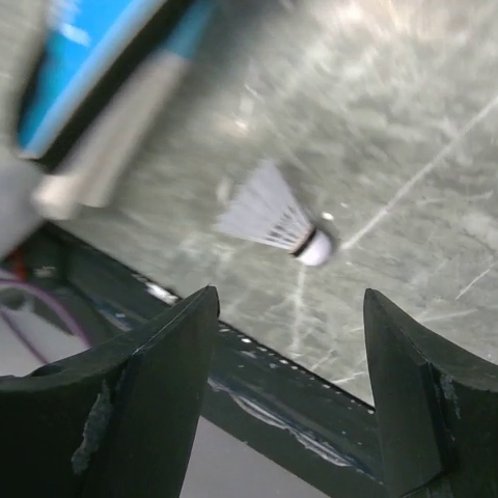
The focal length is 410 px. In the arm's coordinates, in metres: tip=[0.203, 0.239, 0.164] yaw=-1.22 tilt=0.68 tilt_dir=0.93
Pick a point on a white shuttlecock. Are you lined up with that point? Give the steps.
White shuttlecock: pixel (265, 213)
Going straight down, the gripper lands at: (386, 211)
Gap right in the picture ≈ -0.070 m
Gap up in the picture ≈ 0.001 m
Picture right, in the arm's axes = (cos(yaw), sin(yaw)) = (cos(-1.22), sin(-1.22)) = (0.344, -0.939)
Picture up, in the arm's axes = (-sin(yaw), cos(yaw)) = (0.939, 0.344)
Move = gap right × picture right + gap up × picture up = -0.070 × (0.344, -0.939) + 0.001 × (0.939, 0.344) = (-0.023, 0.066) m
New position = tip + move = (0.203, 0.239) + (-0.023, 0.066) = (0.180, 0.305) m
Distance to move = √((-0.023)² + 0.066²) = 0.070 m
Lined up (within 0.02 m)? 0.070 ≥ 0.02, so no
